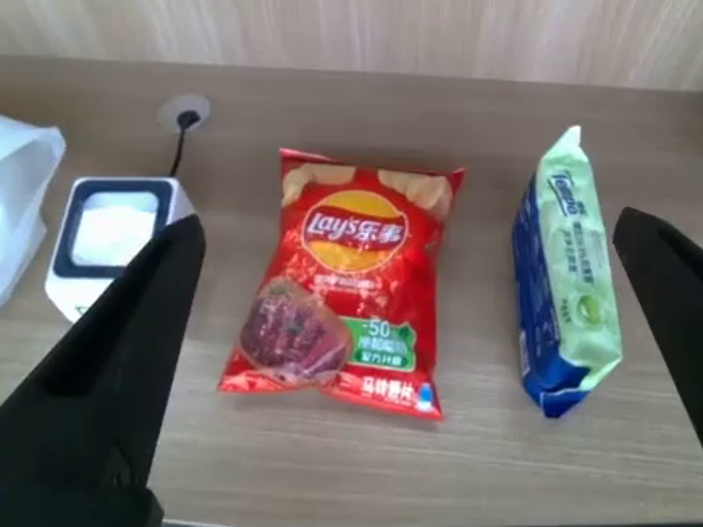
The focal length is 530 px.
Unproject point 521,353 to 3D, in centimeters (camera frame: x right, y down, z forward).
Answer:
(14.0, 7.4, 43.3)

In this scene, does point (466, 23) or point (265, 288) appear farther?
point (466, 23)

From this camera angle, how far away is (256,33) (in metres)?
0.592

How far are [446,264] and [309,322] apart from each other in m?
0.153

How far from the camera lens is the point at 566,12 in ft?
1.730

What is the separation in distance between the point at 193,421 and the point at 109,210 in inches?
7.33

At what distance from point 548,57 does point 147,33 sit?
1.493ft

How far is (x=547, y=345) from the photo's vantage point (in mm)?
366

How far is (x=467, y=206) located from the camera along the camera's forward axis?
0.516m

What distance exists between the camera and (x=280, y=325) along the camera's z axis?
0.400 meters

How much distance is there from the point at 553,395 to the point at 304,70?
0.452m

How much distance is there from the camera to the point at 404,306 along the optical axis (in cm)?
40.1

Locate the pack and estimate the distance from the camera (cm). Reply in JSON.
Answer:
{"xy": [572, 274], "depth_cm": 35.6}

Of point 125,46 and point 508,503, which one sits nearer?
point 508,503

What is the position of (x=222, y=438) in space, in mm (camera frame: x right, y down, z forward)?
(-99, 135, 413)

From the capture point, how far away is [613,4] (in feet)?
1.687

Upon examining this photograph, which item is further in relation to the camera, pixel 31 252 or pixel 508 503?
pixel 31 252

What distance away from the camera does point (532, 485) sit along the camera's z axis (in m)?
0.386

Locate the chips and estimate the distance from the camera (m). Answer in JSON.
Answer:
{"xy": [345, 282], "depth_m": 0.403}
